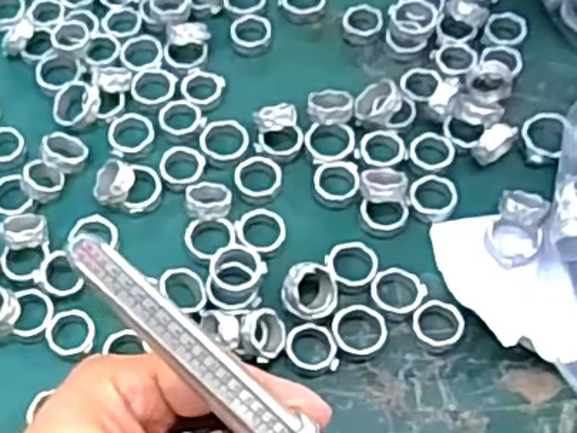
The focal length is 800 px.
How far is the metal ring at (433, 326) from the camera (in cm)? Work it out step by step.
Opposite edges: (412, 325), (465, 325)
Actual span: about 2.2 cm
Span in the image = 465 - 412 = 53 px
Depth = focal length * actual span / span in the image = 800 * 2.2 / 53 = 33.2 cm
